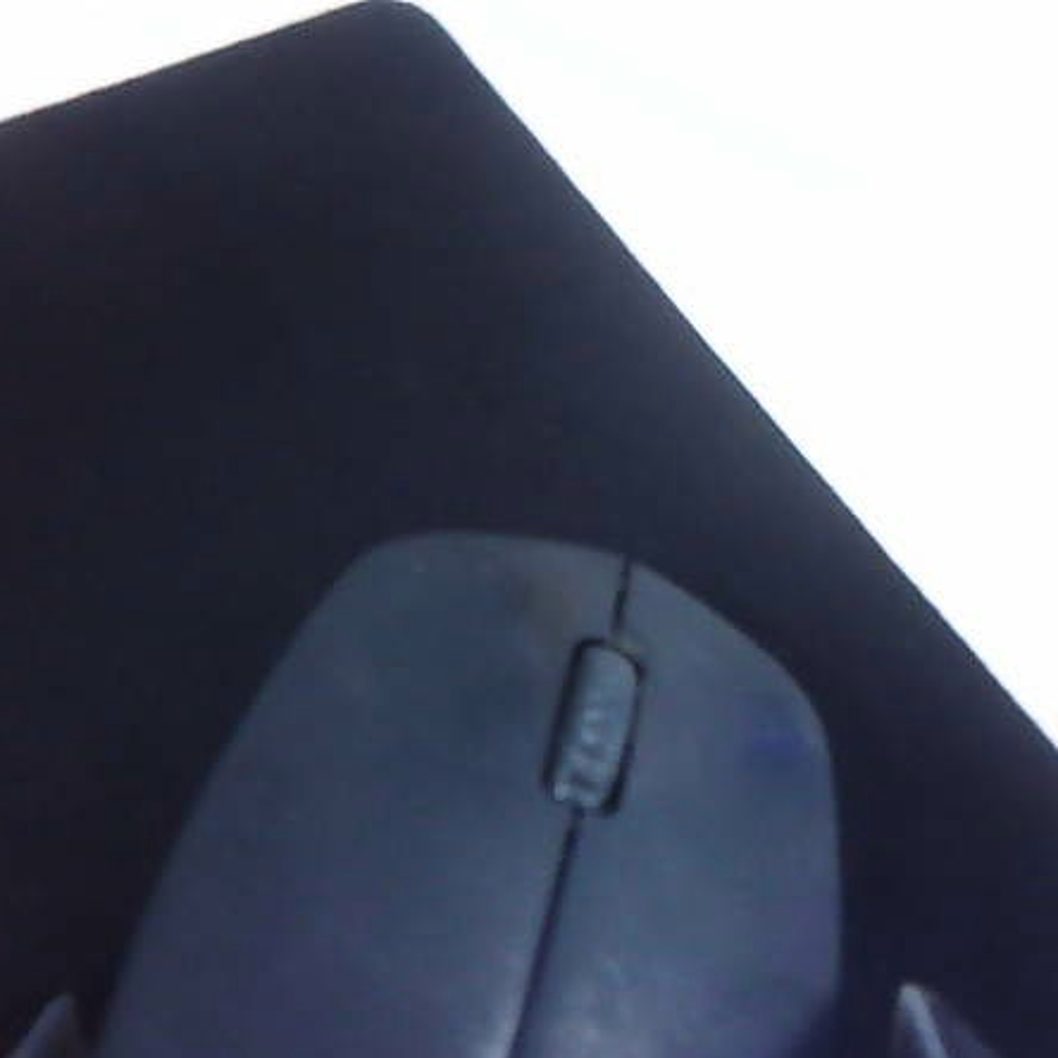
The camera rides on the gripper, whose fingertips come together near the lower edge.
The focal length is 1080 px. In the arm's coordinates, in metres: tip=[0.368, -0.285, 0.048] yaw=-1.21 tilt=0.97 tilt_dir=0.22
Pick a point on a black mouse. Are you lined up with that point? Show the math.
Black mouse: pixel (492, 882)
Going straight down, the gripper lands at: (476, 1007)
Gap right in the image ≈ -0.001 m
Gap up in the image ≈ 0.010 m
Image right, in the arm's axes = (cos(yaw), sin(yaw)) = (cos(-1.21), sin(-1.21)) = (0.353, -0.936)
Image up, in the arm's axes = (-sin(yaw), cos(yaw)) = (0.936, 0.353)
Move = gap right × image right + gap up × image up = -0.001 × (0.353, -0.936) + 0.010 × (0.936, 0.353) = (0.009, 0.004) m
New position = tip + move = (0.368, -0.285) + (0.009, 0.004) = (0.377, -0.281) m
Length of the move = √(0.009² + 0.004²) = 0.010 m
Lined up (within 0.02 m)? 0.010 < 0.02, so yes
